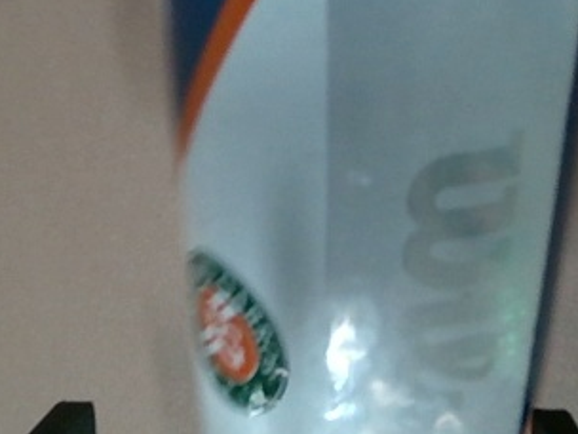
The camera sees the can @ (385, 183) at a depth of 10.2 cm.
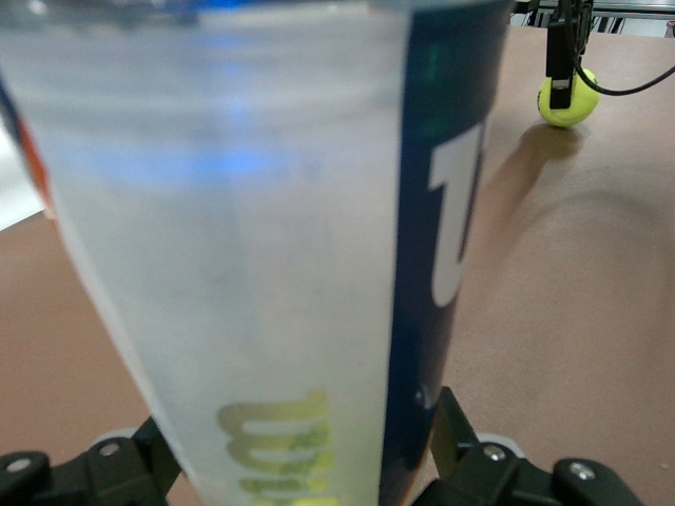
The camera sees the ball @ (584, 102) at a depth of 46.3 cm.
